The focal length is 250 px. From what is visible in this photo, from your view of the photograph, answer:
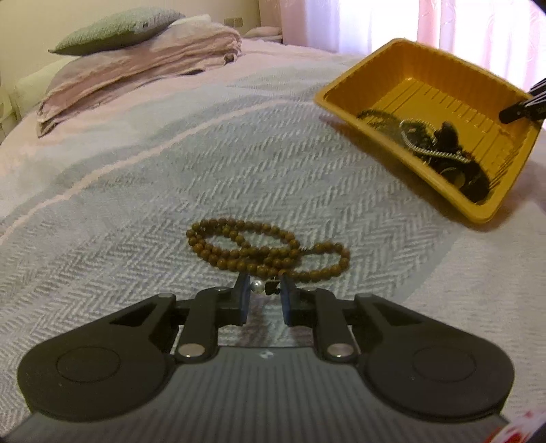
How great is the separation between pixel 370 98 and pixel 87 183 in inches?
16.61

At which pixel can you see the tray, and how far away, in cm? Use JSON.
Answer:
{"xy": [347, 89], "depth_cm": 31.7}

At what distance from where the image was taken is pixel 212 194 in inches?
9.58

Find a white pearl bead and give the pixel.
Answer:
(256, 287)

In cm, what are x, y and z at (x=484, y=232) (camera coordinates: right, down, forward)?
(19.1, 1.3, 16.4)

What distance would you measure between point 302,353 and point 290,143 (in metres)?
0.255

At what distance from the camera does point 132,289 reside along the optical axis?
16.5 centimetres

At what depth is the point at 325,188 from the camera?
23.3 cm

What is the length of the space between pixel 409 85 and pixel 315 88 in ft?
0.643

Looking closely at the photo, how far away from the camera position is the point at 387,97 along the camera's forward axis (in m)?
0.334

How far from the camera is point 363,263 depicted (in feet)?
0.575

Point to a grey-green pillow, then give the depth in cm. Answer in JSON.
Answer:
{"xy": [115, 29], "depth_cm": 52.4}

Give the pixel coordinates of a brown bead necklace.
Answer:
(266, 250)

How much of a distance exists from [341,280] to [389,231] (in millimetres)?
64

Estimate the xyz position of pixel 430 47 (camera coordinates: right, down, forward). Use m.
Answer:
(0.235, -0.246, 0.249)

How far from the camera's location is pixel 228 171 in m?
0.263

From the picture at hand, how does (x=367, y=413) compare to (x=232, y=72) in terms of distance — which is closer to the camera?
(x=367, y=413)

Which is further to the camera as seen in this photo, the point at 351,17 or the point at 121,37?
the point at 351,17

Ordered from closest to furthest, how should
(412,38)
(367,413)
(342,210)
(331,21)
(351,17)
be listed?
(367,413), (342,210), (412,38), (351,17), (331,21)

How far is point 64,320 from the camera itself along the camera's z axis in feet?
0.443

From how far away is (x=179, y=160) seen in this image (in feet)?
0.951
